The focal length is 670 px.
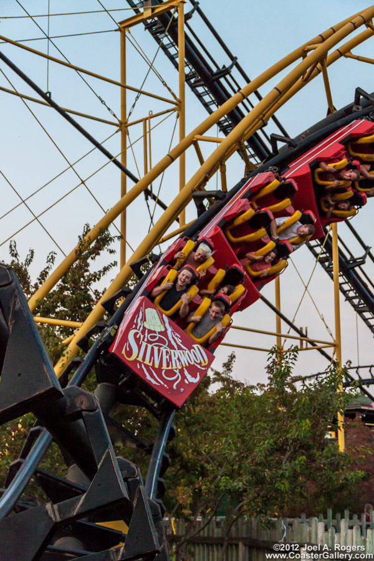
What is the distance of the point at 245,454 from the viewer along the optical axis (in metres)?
7.14

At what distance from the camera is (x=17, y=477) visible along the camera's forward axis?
2.99 m

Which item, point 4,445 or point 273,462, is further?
point 273,462

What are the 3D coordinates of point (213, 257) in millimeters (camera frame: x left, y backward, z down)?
(-250, -6320, -214)

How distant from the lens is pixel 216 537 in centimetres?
783

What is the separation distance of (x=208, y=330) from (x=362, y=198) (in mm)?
3009

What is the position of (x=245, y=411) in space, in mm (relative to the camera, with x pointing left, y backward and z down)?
(-678, -7723, 1510)

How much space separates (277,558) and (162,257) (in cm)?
359

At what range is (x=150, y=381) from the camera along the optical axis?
529cm

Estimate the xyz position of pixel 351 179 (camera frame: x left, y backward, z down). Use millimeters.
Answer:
(-1867, -7598, -1147)

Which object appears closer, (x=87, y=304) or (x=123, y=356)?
(x=123, y=356)

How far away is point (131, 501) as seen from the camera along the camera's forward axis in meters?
1.88

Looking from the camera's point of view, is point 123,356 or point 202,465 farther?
point 202,465

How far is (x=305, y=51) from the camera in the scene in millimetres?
8375

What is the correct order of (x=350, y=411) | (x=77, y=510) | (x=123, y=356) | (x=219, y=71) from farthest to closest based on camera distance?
1. (x=350, y=411)
2. (x=219, y=71)
3. (x=123, y=356)
4. (x=77, y=510)

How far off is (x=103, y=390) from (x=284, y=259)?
8.46ft

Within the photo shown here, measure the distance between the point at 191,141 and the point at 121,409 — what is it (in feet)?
10.6

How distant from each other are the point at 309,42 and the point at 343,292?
25.6 ft

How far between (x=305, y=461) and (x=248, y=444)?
662mm

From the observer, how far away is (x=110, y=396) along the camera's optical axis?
5492 mm

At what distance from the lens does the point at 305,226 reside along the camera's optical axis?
712 cm

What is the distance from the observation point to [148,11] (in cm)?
965

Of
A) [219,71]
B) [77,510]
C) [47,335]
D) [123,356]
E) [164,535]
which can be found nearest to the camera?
[77,510]
